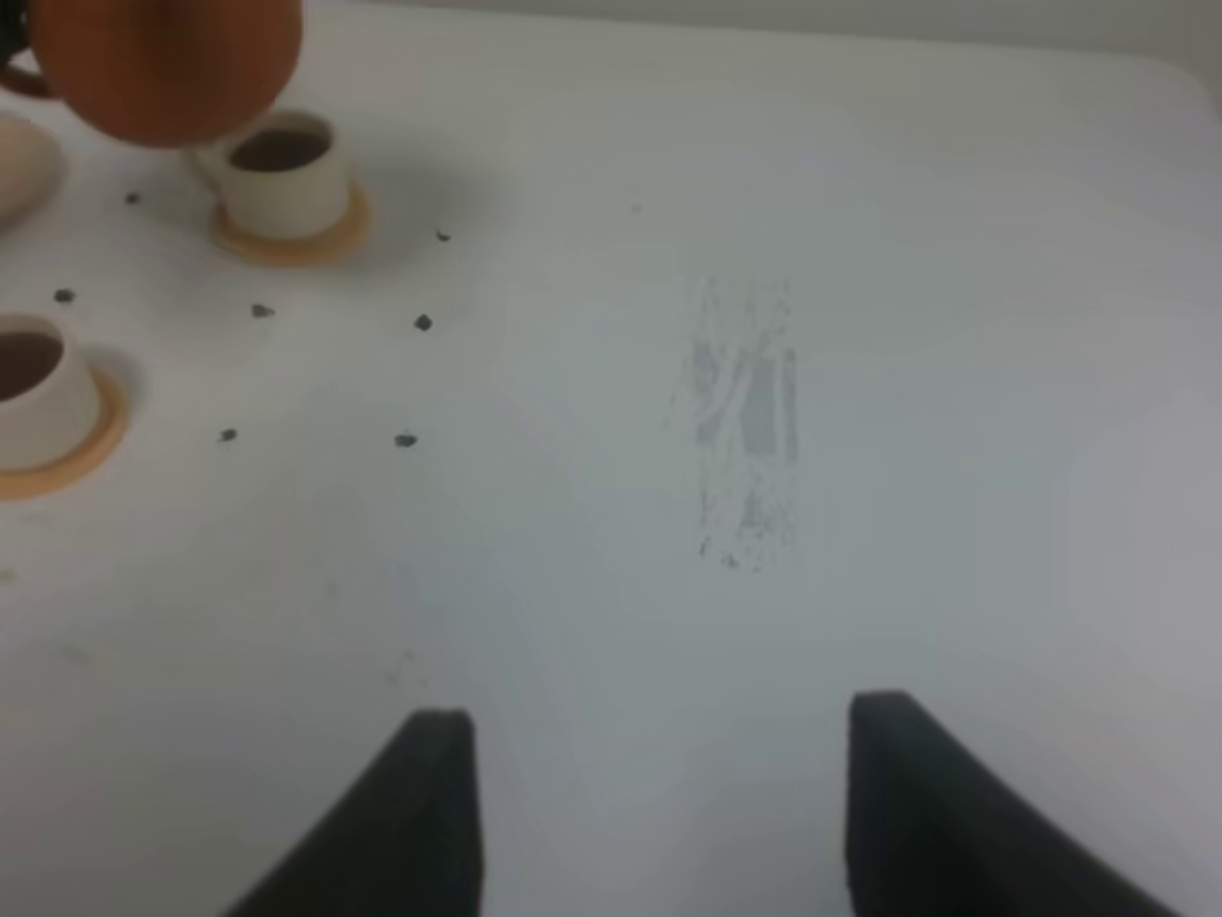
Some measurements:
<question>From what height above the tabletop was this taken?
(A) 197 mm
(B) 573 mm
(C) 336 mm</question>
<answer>(C)</answer>
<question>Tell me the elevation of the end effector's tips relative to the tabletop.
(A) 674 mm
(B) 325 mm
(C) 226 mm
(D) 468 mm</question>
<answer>(C)</answer>
